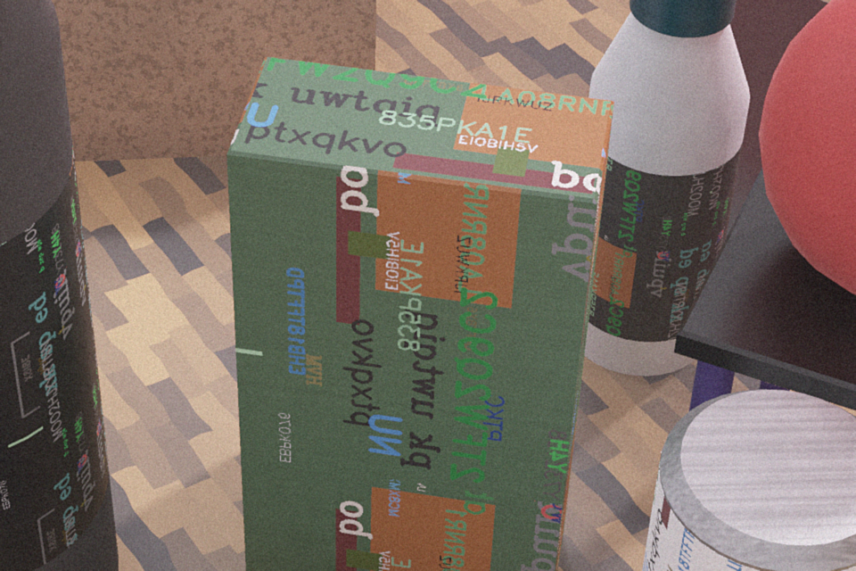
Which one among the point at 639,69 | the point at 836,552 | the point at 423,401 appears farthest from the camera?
the point at 639,69

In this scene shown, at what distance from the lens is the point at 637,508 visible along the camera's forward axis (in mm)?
597

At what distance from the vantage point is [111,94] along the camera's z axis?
2.266 feet

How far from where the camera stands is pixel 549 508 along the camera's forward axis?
52.4cm

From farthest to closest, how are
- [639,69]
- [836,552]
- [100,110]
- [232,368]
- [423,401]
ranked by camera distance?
[100,110]
[232,368]
[639,69]
[423,401]
[836,552]

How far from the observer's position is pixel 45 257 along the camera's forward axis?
0.464 meters

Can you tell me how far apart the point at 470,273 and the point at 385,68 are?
0.294m

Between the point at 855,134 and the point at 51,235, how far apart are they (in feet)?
0.602

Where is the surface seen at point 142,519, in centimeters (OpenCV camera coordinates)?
(-8.4, 6.9, 58.8)

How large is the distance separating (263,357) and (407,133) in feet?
0.243

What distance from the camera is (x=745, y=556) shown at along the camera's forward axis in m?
0.414

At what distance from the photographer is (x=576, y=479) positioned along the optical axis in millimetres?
605

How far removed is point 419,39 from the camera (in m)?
0.770

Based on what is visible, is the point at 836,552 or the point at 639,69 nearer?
the point at 836,552

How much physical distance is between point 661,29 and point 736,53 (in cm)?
3.1

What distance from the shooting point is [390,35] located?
77.1 centimetres

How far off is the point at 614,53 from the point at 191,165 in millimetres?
191

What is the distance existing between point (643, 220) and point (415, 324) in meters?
0.130

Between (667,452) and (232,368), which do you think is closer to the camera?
(667,452)

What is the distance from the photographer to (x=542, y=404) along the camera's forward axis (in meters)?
0.499

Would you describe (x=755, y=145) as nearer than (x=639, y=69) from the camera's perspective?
No

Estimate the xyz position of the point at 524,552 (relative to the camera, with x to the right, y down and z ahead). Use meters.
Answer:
(0.026, 0.072, 0.537)

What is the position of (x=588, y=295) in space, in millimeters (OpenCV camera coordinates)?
(40, 3, 496)
